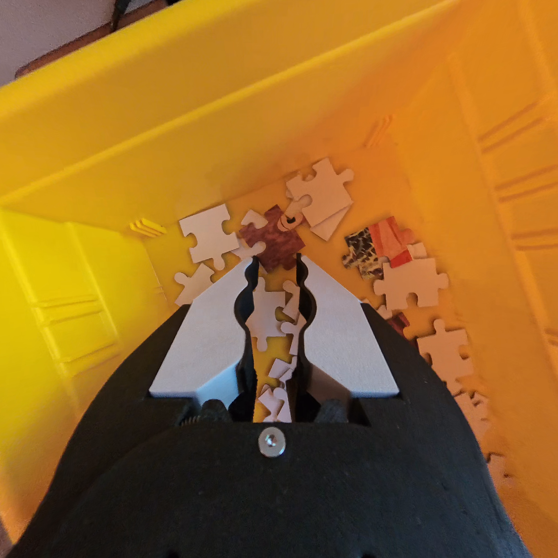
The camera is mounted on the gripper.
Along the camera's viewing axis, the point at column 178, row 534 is 39 mm out.
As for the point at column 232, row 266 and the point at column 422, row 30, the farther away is the point at column 232, row 266.
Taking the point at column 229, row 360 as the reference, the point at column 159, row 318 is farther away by 79 mm.
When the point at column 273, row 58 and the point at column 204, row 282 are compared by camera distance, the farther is the point at column 204, row 282.
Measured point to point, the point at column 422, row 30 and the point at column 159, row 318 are 185 mm apart.
